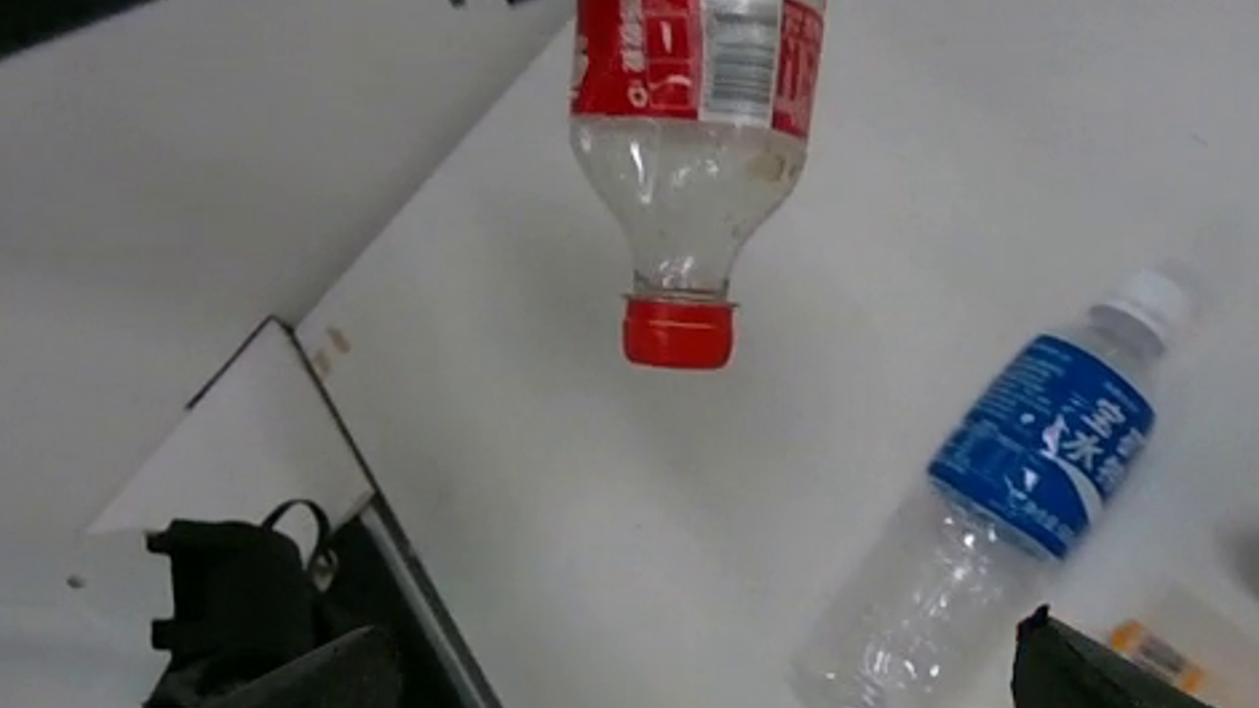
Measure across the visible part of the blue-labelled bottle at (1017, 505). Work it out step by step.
Real size ≈ 6.3 cm
Opposite edges: (939, 449), (1076, 547)
Apparent size = √((1076 - 939)² + (547 - 449)²) = 168 px
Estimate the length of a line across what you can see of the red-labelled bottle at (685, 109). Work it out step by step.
Real size ≈ 6.1 cm
Opposite edges: (574, 101), (811, 119)
Apparent size = √((811 - 574)² + (119 - 101)²) = 238 px
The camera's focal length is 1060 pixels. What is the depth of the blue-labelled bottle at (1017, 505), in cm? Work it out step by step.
Depth = focal length · real size / apparent size = 1060 · 6.3 / 168 = 39.8 cm
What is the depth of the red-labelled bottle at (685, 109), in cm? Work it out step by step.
Depth = focal length · real size / apparent size = 1060 · 6.1 / 238 = 27.2 cm
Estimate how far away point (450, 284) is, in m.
0.667
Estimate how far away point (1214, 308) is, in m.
0.431
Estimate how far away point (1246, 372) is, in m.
0.418
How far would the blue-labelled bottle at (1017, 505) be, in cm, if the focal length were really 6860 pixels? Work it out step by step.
Depth = focal length · real size / apparent size = 6860 · 6.3 / 168 = 257.2 cm
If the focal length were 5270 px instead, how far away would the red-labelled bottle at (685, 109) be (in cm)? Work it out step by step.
Depth = focal length · real size / apparent size = 5270 · 6.1 / 238 = 135.1 cm
